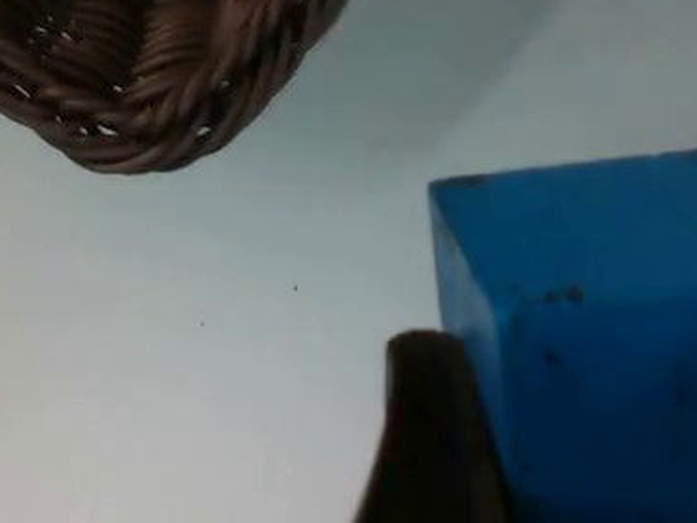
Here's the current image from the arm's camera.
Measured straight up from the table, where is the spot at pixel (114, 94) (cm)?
5.3 cm
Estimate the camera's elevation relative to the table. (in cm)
32.0 cm
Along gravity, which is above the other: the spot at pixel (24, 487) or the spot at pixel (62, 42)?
the spot at pixel (62, 42)
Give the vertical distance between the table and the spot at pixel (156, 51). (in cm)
4.4 cm
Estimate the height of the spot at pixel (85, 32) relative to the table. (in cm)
3.9 cm
